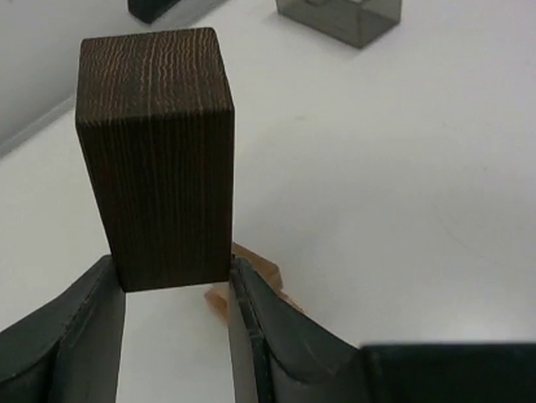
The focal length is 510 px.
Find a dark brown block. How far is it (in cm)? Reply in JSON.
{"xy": [155, 112], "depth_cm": 9.3}
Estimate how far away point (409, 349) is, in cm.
3.4
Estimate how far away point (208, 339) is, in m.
0.417
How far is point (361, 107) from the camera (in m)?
0.549
